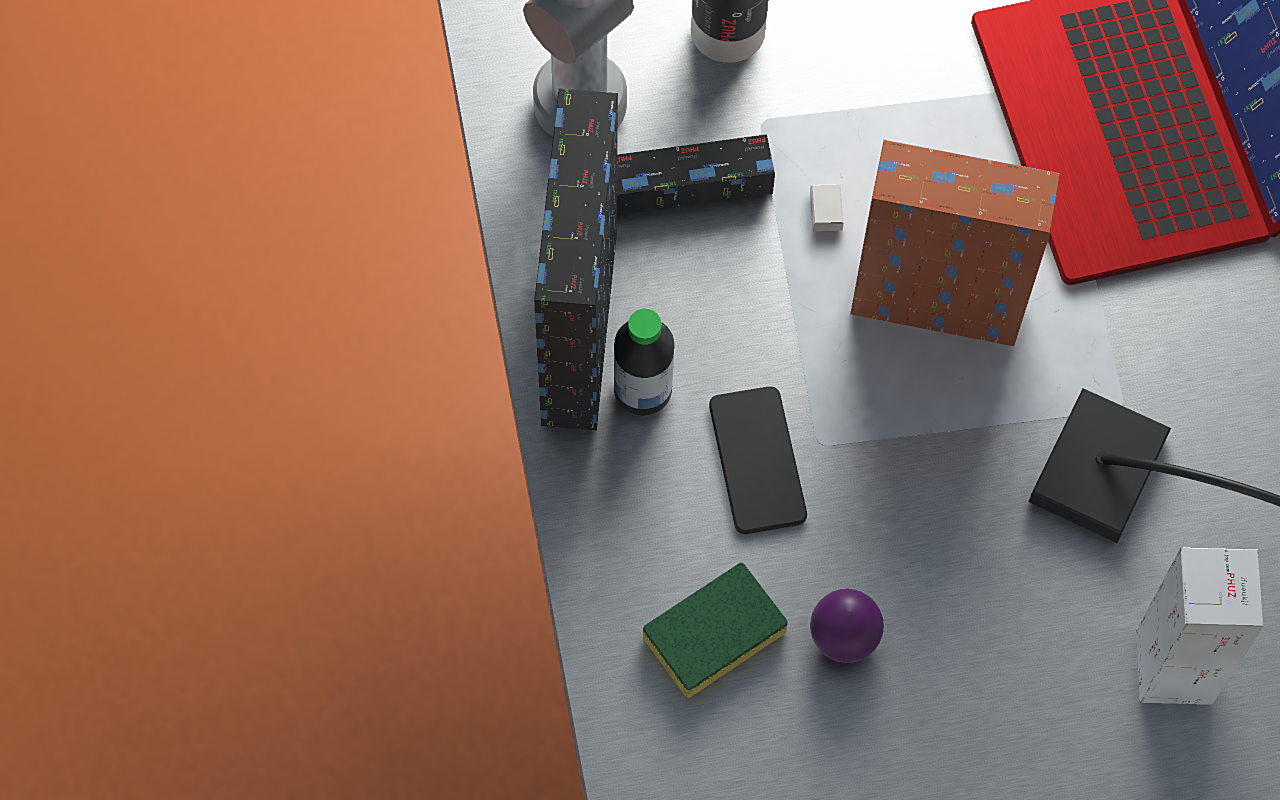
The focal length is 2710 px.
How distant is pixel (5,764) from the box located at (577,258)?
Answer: 4 feet
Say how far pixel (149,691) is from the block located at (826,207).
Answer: 3 feet
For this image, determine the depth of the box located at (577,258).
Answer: 8 feet
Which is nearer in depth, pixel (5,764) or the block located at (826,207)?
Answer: the block located at (826,207)
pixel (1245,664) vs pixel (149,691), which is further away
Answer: pixel (149,691)
